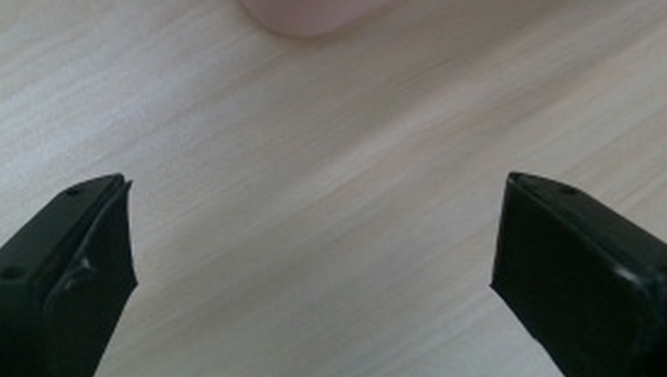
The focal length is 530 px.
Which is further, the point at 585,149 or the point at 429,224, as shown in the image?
the point at 585,149

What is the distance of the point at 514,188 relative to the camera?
0.099 meters

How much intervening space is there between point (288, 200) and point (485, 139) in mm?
75

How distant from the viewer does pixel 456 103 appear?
19.3cm

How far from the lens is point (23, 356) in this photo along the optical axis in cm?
6.3

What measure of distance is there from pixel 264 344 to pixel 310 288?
0.023 metres

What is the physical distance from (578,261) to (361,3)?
0.127m

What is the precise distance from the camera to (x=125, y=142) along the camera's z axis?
158 mm

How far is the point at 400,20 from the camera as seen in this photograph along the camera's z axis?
18.7cm

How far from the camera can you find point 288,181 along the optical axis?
0.174 meters

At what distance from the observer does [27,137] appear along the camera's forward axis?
149mm

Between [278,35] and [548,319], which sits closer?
[548,319]

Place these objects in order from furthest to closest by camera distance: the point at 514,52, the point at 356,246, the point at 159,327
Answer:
the point at 514,52, the point at 356,246, the point at 159,327

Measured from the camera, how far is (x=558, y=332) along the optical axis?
9.0cm

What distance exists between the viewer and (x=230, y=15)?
16.9 cm

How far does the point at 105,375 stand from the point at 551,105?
0.180 metres

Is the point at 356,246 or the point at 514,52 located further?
the point at 514,52

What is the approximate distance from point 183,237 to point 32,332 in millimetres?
101

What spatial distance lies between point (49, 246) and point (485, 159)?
0.521 ft

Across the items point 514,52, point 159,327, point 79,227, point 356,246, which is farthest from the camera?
point 514,52

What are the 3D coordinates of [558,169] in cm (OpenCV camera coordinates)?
(8.1, -0.7, 20.6)

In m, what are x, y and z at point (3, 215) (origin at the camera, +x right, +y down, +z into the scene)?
(-0.099, 0.008, 0.146)

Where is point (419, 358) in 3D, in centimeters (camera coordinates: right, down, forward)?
(2.9, 5.8, 18.8)
